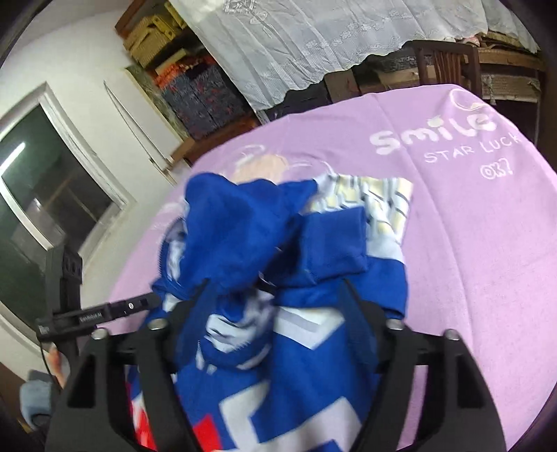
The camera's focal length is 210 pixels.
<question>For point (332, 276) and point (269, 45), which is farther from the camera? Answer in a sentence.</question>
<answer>Point (269, 45) lies farther out.</answer>
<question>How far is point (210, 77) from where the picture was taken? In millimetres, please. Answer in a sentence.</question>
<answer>It's roughly 1026 mm from the lens.</answer>
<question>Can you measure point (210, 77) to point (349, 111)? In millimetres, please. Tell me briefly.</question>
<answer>~1059 mm</answer>
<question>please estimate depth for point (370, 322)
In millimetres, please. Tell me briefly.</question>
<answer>Around 76 mm.</answer>
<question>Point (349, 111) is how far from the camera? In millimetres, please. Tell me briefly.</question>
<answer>410 mm or so.</answer>
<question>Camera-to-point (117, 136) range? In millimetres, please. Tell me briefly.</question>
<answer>969 mm.</answer>
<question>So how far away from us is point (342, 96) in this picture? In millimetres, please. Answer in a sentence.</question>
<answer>It's about 923 mm away.</answer>
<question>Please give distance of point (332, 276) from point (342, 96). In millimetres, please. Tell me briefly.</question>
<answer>Somewhere around 1083 mm.</answer>
